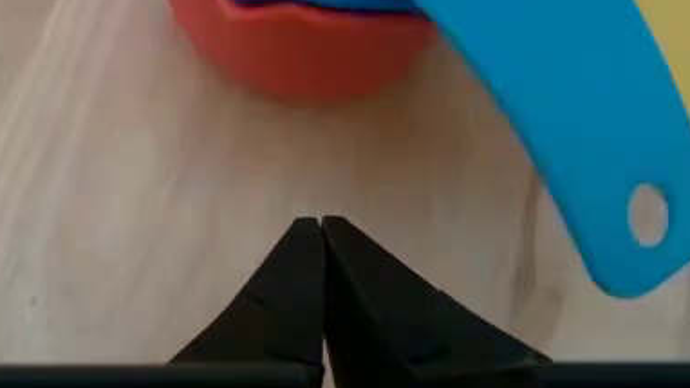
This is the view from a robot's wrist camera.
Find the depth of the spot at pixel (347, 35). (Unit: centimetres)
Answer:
11.5 centimetres.
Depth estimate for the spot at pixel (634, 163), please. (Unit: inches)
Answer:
4.0 inches.
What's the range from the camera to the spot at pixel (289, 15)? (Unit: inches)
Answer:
4.2 inches.
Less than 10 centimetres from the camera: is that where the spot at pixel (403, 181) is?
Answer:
No.
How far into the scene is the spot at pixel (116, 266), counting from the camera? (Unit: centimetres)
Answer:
13.5 centimetres.
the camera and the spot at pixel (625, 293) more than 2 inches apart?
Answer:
Yes.
